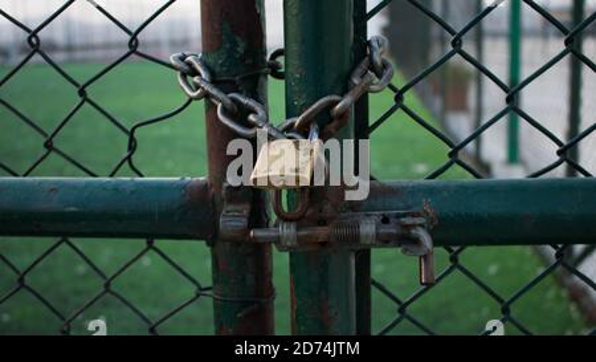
* **range to the brass padlock @ column 289, row 163:** 78 centimeters
* **the brass padlock @ column 289, row 163 ↔ the metal chain @ column 292, row 126 distance:** 5 centimeters
